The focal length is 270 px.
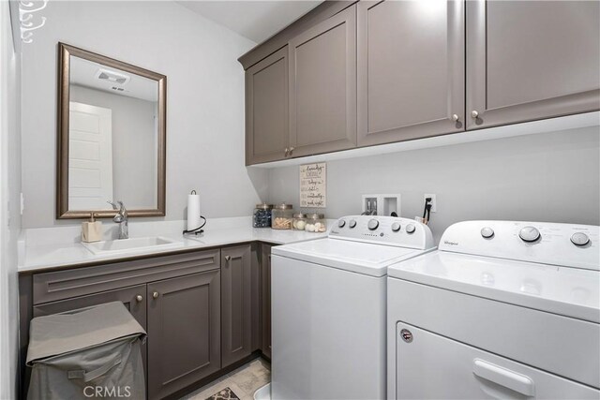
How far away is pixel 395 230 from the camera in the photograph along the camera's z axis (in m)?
1.52

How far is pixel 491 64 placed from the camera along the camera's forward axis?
1.18m

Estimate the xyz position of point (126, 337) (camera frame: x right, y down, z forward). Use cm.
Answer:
(-64, 51, 100)

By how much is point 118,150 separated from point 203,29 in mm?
1220

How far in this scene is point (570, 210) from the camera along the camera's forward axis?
123cm

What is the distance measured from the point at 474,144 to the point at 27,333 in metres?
2.24

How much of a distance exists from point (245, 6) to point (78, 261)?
2.06 meters

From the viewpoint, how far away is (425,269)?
1.02 meters

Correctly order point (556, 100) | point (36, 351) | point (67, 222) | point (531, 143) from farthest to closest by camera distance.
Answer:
point (67, 222), point (531, 143), point (556, 100), point (36, 351)

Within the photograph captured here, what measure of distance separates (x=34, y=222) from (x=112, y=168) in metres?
0.50

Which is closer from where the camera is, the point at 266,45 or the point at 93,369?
the point at 93,369

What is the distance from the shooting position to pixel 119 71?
1812mm

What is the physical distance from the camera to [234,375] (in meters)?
1.82

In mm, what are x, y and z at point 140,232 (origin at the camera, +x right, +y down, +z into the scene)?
(-1110, 228, 1890)

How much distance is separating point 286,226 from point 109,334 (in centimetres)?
146

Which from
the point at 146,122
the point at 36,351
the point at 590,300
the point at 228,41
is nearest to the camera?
the point at 590,300

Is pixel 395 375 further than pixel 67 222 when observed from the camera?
No

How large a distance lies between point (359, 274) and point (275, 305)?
612 millimetres

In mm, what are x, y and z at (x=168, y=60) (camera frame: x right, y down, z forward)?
(-987, -1047, 2039)

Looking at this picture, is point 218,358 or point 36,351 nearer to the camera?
point 36,351

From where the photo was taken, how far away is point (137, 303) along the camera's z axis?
4.56 feet

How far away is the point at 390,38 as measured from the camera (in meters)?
1.49

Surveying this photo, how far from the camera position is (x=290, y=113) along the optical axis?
205cm
